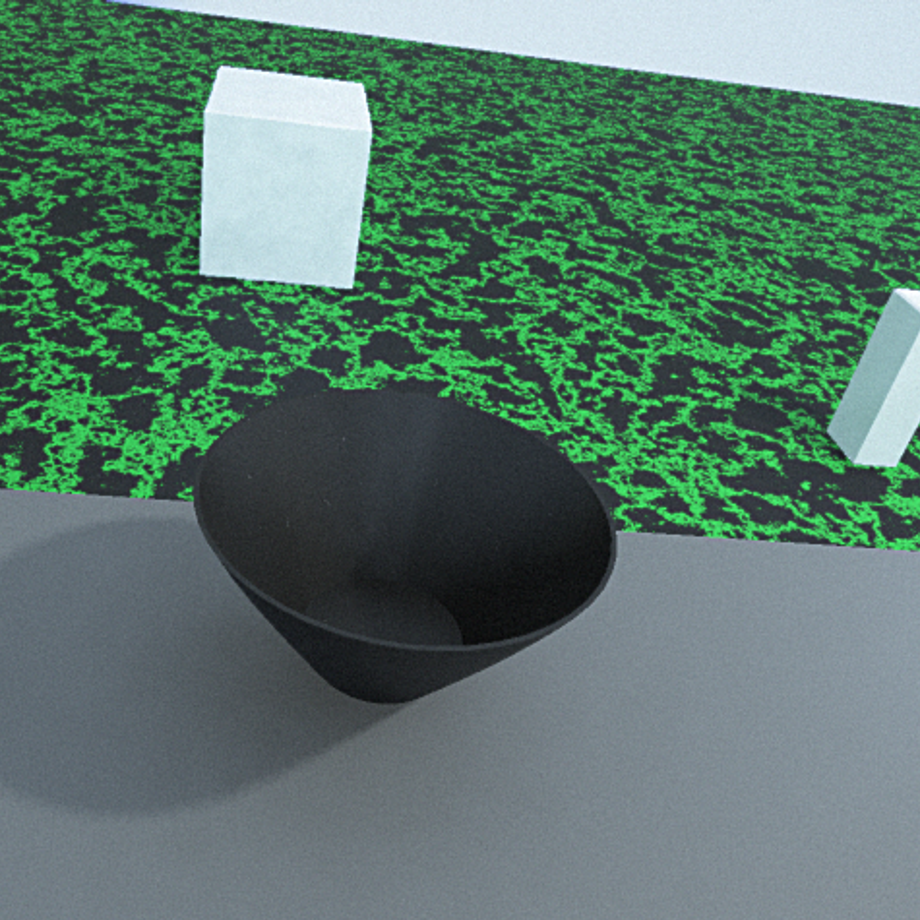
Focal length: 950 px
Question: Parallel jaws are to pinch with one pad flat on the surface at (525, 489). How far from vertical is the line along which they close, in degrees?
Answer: 60

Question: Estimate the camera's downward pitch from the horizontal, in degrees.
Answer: 33

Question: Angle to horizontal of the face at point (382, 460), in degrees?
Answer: 59

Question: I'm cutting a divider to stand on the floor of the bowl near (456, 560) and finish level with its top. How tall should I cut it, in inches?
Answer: 1.9

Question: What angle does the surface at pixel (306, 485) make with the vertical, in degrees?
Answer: 32

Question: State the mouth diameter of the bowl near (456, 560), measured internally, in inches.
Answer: 4.0

